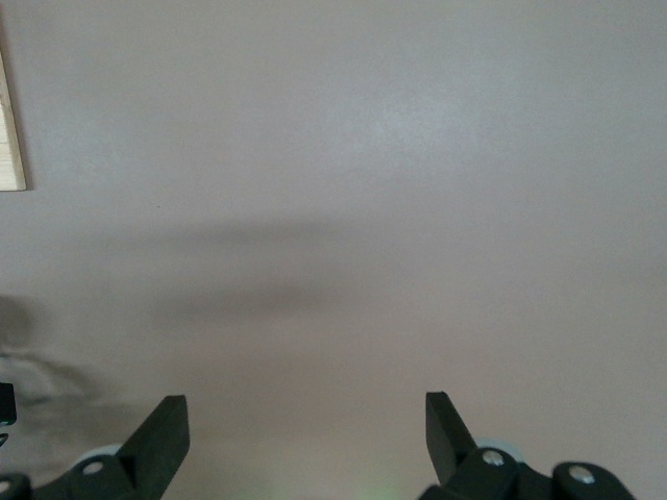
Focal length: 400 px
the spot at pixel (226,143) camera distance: 54.8 cm
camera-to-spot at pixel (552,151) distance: 53.7 cm
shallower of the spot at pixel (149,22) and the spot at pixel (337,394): The spot at pixel (149,22)
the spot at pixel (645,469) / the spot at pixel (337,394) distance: 50.2 cm
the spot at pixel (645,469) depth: 63.2 cm
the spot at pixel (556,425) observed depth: 62.1 cm
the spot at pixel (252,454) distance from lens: 64.5 cm
